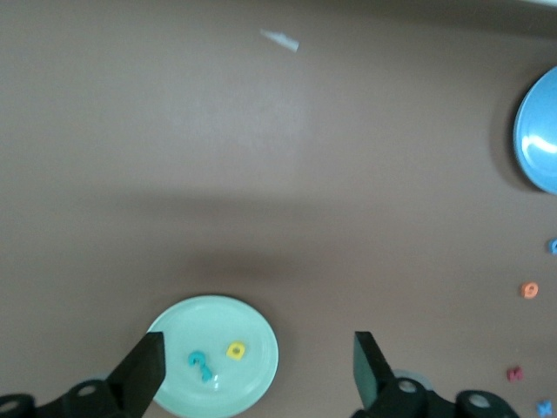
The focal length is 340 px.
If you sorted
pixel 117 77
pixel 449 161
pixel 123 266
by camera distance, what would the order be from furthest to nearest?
pixel 449 161
pixel 123 266
pixel 117 77

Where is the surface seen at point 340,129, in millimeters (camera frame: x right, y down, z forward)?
(84, -118, 475)

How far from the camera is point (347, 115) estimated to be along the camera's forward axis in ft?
1.552

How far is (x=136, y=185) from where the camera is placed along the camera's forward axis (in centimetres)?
45.6

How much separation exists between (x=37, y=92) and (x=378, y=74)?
1.461 ft

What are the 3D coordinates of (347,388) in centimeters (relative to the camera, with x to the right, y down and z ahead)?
(11.1, 29.3, 55.8)

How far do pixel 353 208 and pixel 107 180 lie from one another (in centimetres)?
34.6

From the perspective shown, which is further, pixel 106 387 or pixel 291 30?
pixel 291 30

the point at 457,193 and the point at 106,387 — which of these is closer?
the point at 106,387

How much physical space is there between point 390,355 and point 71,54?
635mm

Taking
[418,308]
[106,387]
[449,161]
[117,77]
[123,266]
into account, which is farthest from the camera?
[418,308]

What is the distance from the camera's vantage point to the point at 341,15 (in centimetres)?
44.7

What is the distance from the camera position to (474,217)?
52.7 centimetres

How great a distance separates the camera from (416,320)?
549 millimetres

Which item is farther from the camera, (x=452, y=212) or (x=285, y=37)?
(x=452, y=212)

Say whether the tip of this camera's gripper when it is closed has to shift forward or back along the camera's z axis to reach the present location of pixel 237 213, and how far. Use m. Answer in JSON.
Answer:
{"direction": "forward", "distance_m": 0.316}

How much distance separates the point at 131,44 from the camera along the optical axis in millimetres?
423

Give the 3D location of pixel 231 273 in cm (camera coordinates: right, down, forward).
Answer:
(-7.2, 8.8, 49.6)

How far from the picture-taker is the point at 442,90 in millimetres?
483

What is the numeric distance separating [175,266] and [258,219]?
0.137 meters

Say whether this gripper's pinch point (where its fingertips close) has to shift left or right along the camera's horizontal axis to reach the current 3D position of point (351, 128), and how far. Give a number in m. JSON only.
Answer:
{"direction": "right", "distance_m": 0.109}

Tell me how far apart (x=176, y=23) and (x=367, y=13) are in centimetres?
25.3

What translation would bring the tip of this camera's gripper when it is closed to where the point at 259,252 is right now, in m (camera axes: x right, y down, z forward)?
(-0.021, -0.004, 0.331)

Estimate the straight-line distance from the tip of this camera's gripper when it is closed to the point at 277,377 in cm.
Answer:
42.4

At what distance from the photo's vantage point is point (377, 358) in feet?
0.409

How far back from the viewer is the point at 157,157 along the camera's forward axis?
452 millimetres

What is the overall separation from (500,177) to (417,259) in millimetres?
182
